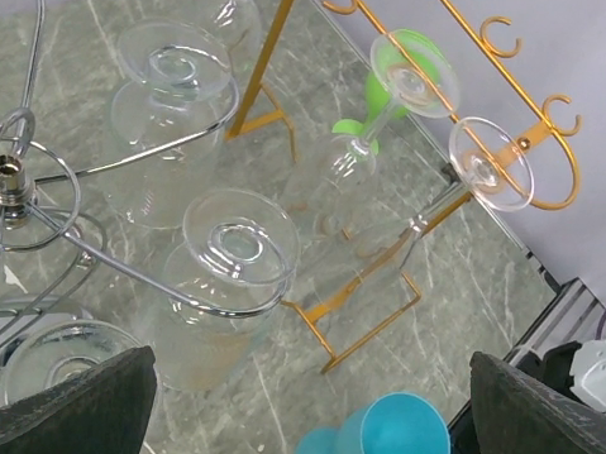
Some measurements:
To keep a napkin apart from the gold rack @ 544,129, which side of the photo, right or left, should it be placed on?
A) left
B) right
A)
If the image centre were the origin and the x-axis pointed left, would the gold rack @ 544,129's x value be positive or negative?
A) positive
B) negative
B)
